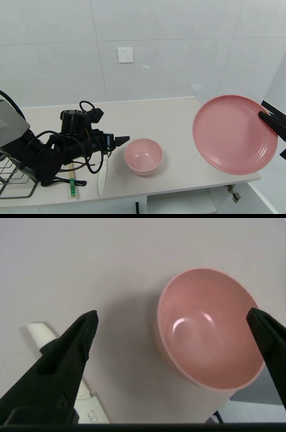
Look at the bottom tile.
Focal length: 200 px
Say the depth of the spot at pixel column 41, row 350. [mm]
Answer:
227 mm
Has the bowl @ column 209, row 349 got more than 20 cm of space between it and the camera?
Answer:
yes
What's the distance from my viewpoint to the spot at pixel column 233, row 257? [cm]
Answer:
37.7 cm
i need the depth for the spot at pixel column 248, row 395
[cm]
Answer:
84.8 cm
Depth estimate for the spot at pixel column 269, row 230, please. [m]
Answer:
0.437 m
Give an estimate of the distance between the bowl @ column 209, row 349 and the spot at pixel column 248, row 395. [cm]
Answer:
74.0 cm
